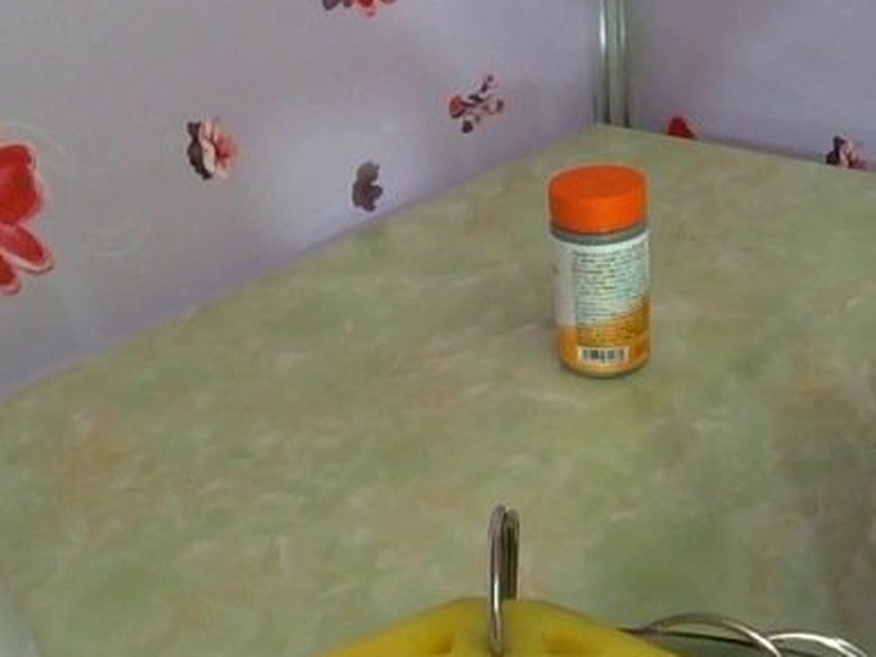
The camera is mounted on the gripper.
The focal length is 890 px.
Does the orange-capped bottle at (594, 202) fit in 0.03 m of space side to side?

No

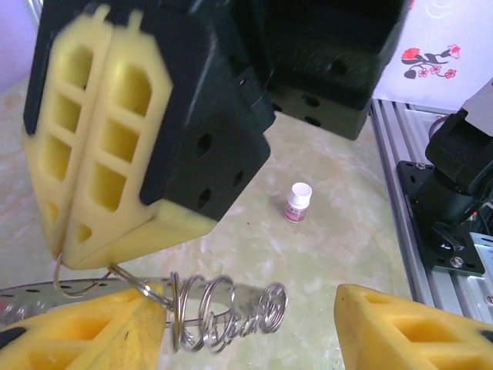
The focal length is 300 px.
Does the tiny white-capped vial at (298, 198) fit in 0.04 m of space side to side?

Yes

